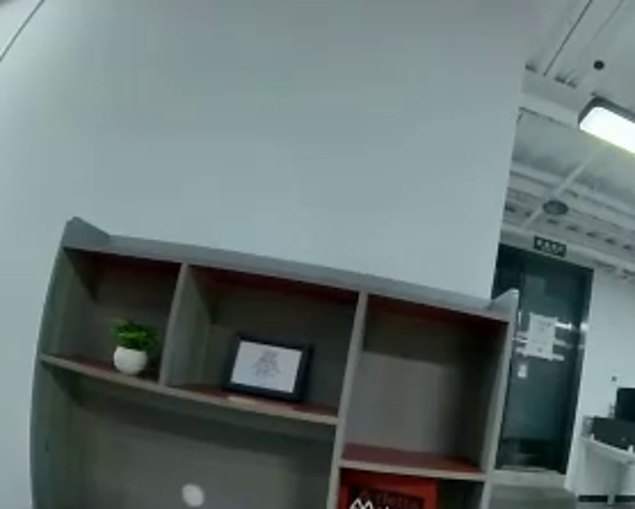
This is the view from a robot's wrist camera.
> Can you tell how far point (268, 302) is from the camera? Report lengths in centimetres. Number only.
73.5
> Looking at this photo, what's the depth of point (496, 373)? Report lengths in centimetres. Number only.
50.9
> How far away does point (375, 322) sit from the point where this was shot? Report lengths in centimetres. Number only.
67.5
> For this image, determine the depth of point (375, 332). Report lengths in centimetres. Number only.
67.0
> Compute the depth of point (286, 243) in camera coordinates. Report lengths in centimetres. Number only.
78.1
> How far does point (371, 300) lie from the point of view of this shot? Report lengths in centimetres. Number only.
59.8
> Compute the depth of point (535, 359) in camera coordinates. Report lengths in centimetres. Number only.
298.6
